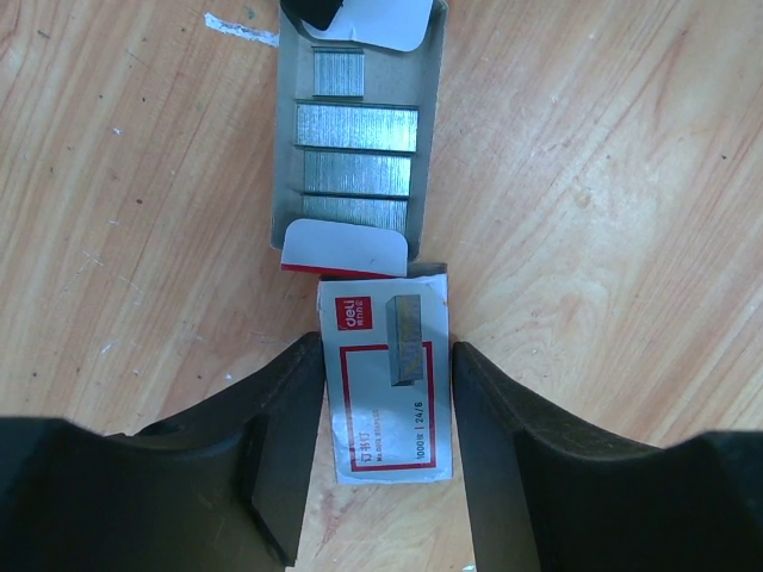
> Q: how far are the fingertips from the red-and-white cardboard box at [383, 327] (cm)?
1.8cm from the fingertips.
